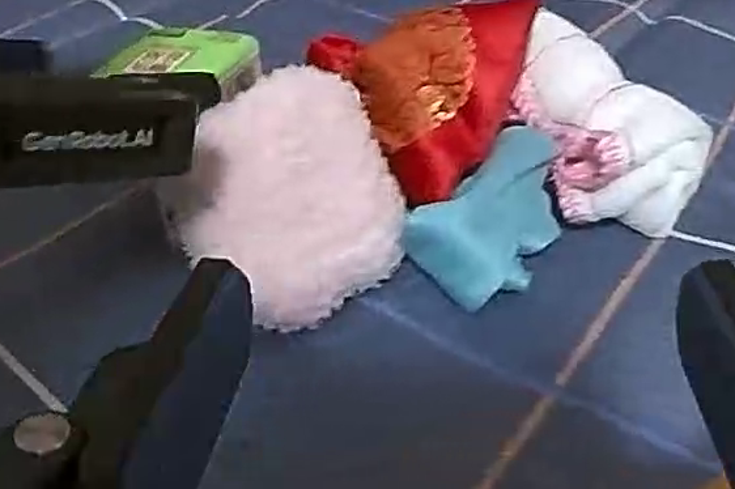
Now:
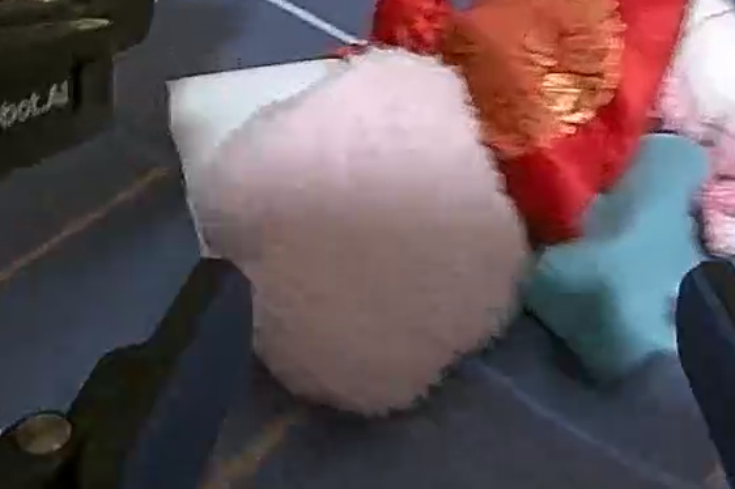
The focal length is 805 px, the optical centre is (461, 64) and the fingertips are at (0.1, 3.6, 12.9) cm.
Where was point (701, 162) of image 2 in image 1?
[553, 149]
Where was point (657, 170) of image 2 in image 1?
[513, 154]
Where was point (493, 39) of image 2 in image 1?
[384, 66]
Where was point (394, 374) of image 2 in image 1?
[303, 305]
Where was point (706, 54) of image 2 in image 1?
[556, 68]
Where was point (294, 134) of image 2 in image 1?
[228, 128]
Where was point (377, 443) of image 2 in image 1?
[288, 351]
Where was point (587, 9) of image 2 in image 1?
[450, 36]
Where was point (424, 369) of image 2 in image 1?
[326, 301]
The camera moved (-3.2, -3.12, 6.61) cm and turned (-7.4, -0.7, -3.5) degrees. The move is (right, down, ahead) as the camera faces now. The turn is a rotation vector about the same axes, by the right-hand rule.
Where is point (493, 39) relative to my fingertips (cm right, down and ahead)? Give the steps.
Same point in image 1: (384, 66)
Lens distortion: small
Without the rotation = (384, 66) rotated by (7.4, 0.7, 3.5) degrees = (397, -43)
Disparity in x = 397 - 493 = -96 px
Pixels from centre = 397 - 461 = -64 px
Depth = (focal length · move right - pixels from centre · move ahead) / disparity = (805 · (-3.2) - (-64) · 6.61) / (-96) = (-2576 - (-423.04)) / (-96) = -2152.96 / (-96) = 22.4 cm
Right of the camera = (x - centre x) · depth / focal length = (493 - 461) · 22.4 / 805 = 0.9 cm
Down from the camera = (y - centre y) · depth / focal length = (39 - 64) · 22.4 / 805 = -0.7 cm
Offset = (right, down, depth) - fingertips = (0.9, -0.7, 22.4) - (0.1, 3.6, 12.9) = (0.8, -4.3, 9.5) cm
If I closed now, would that point be between the fingertips? no
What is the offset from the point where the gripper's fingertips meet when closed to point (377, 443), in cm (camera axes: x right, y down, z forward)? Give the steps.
Same point in image 1: (288, 351)
Lens distortion: noticeable, but triangulation still works here
Without the rotation = (288, 351) rotated by (7.4, 0.7, 3.5) degrees = (291, 228)
Disparity in y = 228 - 443 = -215 px
Pixels from centre = 228 - 64 = 164 px
Depth = (focal length · move down - pixels from centre · move ahead) / disparity = (805 · (-3.12) - 164 · 6.61) / (-215) = (-2511.6 - 1084.04) / (-215) = -3595.64 / (-215) = 16.7 cm
Right of the camera ≈ -1.9 cm
Down from the camera ≈ 8.6 cm
Offset = (right, down, depth) - fingertips = (-1.9, 8.6, 16.7) - (0.1, 3.6, 12.9) = (-2.0, 5.0, 3.8) cm
If I closed now, would that point be between the fingertips? no
